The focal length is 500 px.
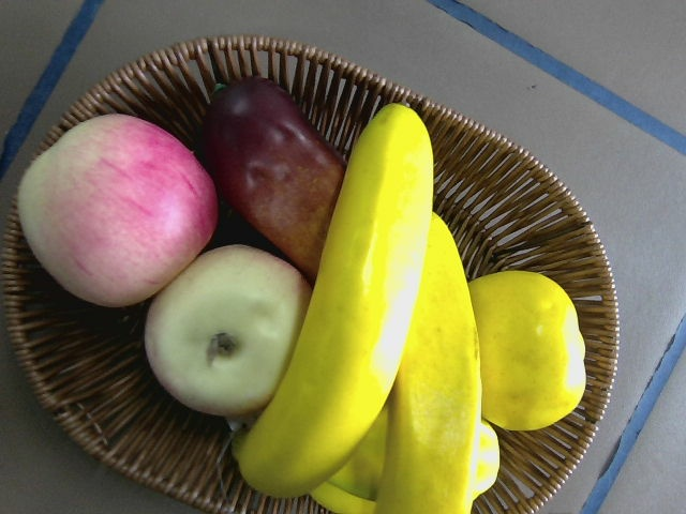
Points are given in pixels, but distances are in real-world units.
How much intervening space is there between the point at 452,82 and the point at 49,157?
8.49 inches

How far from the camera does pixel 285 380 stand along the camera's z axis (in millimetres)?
202

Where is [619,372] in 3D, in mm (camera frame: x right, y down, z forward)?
(170, 72, 306)

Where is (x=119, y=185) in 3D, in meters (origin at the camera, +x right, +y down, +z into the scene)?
(-0.087, -0.027, 0.192)

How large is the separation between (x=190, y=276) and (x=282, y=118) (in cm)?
8.2

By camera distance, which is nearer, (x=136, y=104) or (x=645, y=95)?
(x=136, y=104)

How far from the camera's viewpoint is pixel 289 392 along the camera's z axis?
0.646ft

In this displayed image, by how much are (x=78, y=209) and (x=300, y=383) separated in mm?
109

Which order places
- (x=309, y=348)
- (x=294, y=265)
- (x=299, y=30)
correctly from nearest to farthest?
(x=309, y=348) < (x=294, y=265) < (x=299, y=30)

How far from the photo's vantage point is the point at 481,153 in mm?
258

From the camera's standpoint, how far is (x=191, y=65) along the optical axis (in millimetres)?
244

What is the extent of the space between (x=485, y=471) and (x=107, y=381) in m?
0.19

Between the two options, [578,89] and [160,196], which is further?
[578,89]

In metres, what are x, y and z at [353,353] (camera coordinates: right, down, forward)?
(0.003, 0.037, 0.186)

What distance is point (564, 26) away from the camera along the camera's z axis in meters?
0.30

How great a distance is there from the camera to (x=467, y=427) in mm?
192

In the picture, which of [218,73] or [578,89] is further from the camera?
[578,89]

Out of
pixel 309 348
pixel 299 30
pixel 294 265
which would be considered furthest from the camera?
pixel 299 30

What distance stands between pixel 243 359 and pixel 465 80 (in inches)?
8.10

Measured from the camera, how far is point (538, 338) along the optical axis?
223mm

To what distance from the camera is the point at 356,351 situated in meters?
0.19

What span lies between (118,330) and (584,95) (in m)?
0.30

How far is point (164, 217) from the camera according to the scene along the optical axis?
19.9 centimetres
